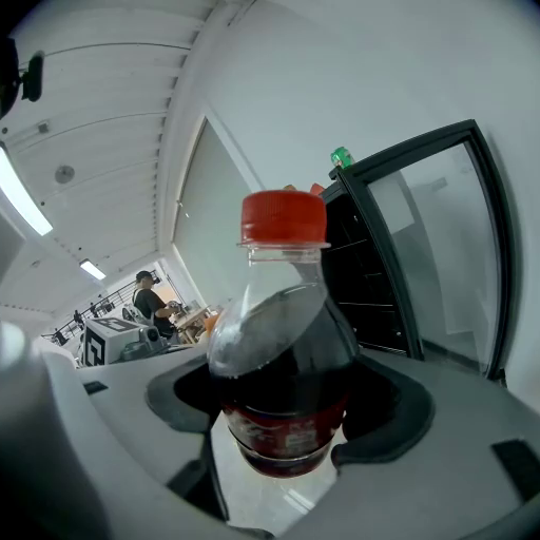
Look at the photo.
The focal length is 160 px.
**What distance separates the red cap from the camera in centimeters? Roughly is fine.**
The camera is 7 centimetres from the red cap.

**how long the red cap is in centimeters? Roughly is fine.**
Roughly 4 centimetres at its longest.

